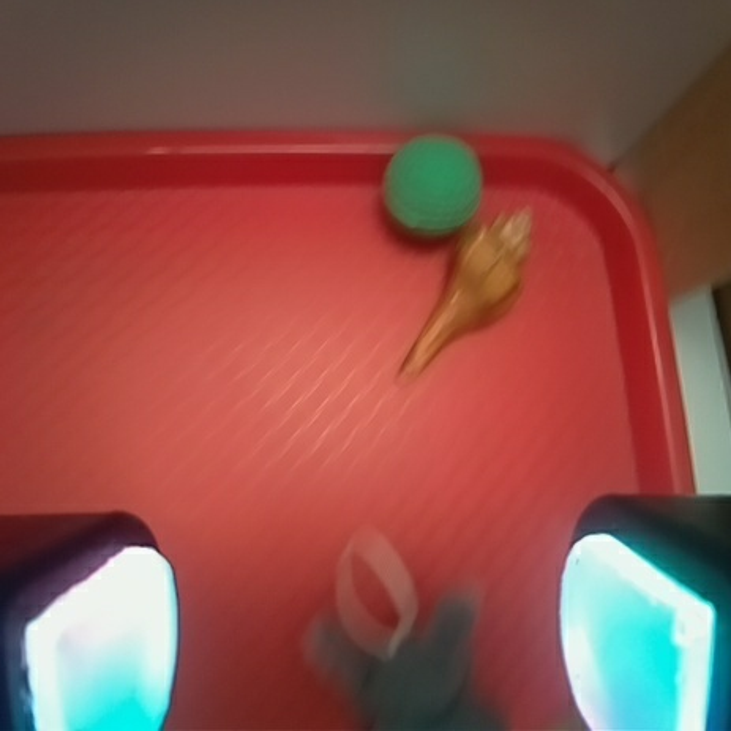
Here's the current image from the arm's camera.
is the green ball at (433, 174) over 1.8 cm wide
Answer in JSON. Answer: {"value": true}
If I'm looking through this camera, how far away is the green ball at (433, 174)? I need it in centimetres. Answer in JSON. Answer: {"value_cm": 19.9}
